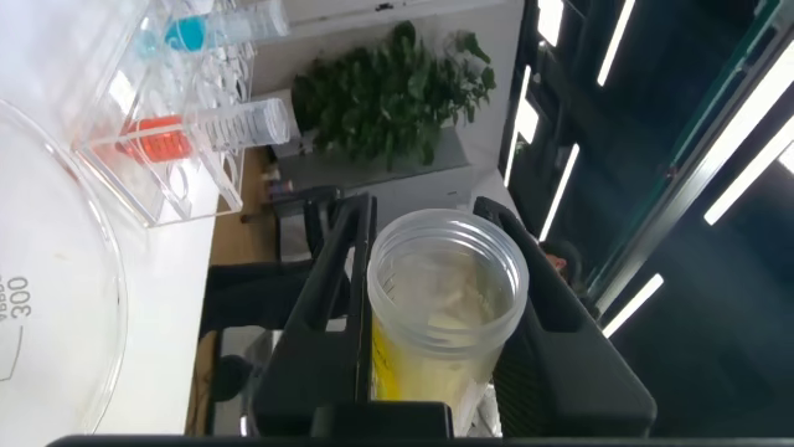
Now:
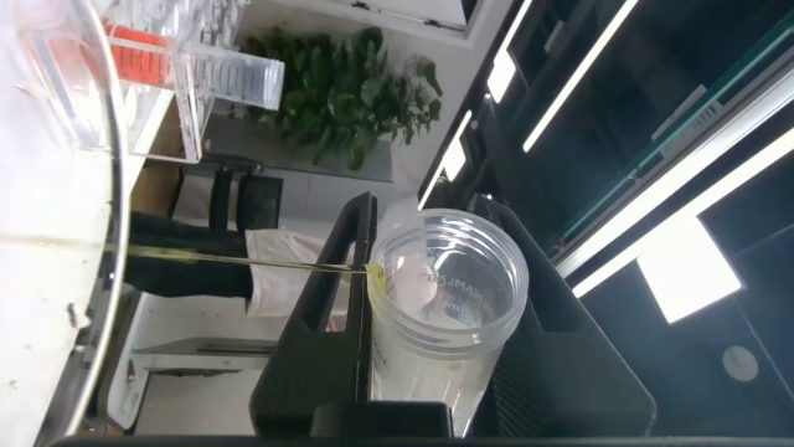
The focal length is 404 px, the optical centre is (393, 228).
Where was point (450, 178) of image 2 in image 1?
[529, 140]
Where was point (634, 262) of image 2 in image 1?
[775, 164]
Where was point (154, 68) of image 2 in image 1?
[177, 144]
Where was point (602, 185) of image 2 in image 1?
[704, 91]
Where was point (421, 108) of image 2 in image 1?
[474, 82]
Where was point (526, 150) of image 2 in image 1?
[602, 84]
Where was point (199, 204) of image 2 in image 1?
[298, 240]
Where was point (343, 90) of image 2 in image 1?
[391, 93]
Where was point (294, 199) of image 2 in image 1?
[380, 210]
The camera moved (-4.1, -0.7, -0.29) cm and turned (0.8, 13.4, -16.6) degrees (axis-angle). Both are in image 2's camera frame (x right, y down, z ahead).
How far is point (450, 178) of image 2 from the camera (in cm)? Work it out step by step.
Same point in image 1: (529, 140)
Lens distortion: small
With the camera's turn undone = (529, 140) rotated by (-0.8, -13.4, 16.6) degrees = (448, 177)
Parallax in x = 448 − 450 = -2 px, too small to triangulate
Depth ≈ 618.3 cm
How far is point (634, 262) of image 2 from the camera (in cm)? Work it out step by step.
Same point in image 1: (775, 164)
Lens distortion: small
With the camera's turn undone = (775, 164) rotated by (-0.8, -13.4, 16.6) degrees = (628, 261)
Parallax in x = 628 − 634 = -6 px, too small to triangulate
Depth ≈ 327.9 cm
